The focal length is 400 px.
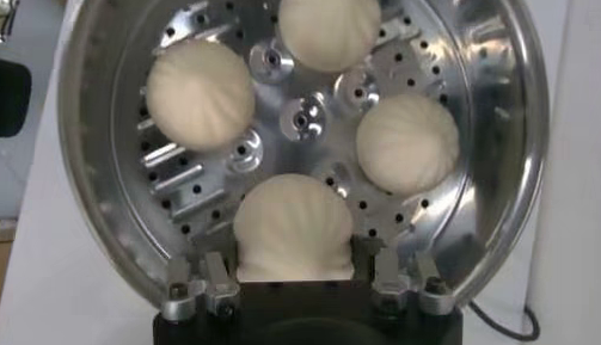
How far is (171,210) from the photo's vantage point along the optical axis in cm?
28.8

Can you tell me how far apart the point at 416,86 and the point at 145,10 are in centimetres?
21.3

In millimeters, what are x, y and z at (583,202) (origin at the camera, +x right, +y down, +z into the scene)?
(350, 37, 497)

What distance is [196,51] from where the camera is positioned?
0.822 ft

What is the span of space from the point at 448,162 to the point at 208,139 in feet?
0.541

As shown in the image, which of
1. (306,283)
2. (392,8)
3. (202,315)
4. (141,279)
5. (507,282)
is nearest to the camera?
(202,315)

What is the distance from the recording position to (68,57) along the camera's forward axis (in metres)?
0.212

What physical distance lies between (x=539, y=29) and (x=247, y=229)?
1.565 feet

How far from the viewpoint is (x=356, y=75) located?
310 mm

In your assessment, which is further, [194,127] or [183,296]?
[194,127]

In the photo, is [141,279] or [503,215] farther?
[503,215]

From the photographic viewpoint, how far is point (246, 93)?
263 millimetres

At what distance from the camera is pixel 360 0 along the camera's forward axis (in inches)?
10.49

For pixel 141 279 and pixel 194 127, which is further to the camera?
pixel 194 127

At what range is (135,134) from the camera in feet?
0.930

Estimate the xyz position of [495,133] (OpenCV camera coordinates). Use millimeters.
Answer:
(138, -28, 283)

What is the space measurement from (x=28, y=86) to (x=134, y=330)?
718 millimetres

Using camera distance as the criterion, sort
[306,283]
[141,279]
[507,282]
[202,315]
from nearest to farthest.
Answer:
1. [202,315]
2. [306,283]
3. [141,279]
4. [507,282]

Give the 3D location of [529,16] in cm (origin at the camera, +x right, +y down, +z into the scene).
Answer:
(14.8, -10.1, 25.5)

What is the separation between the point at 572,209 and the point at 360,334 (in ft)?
1.579

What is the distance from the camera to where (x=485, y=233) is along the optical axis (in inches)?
10.33

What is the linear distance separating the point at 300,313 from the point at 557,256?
0.467m

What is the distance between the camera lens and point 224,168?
0.294 metres
